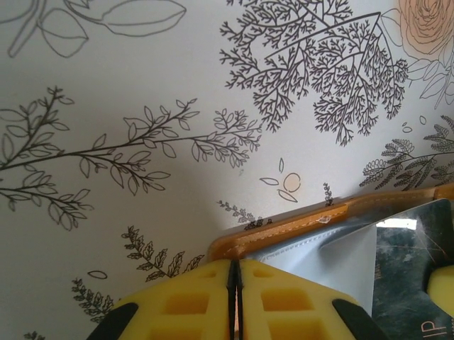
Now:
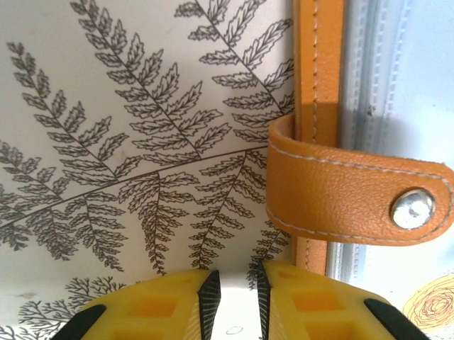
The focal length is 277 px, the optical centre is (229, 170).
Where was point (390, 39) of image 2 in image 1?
[282, 256]
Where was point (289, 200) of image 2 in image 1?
out of view
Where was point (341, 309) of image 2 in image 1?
on the gripper
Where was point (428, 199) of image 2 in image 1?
out of view
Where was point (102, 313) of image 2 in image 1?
on the gripper
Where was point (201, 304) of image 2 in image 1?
on the gripper
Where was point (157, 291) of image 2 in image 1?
on the gripper
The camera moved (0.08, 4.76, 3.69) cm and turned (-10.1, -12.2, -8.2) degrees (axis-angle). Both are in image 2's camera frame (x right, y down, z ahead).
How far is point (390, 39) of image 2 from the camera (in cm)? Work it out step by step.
In image 1: (282, 256)
Lens distortion: small
Corrected for the turn = (282, 256) rotated by (10.1, 12.2, 8.2) degrees = (333, 219)
Disparity in y = 219 - 39 = 180 px
Pixels from centre = 219 - 170 = 49 px
Depth = (focal length · move down - pixels from centre · move ahead) / disparity = (277 · 4.76 - 49 · 3.69) / 180 = (1318.52 - 180.81) / 180 = 1137.71 / 180 = 6.3 cm
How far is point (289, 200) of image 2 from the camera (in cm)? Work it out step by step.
In image 1: out of view, so can't triangulate
Depth by eye ≈ 6.2 cm
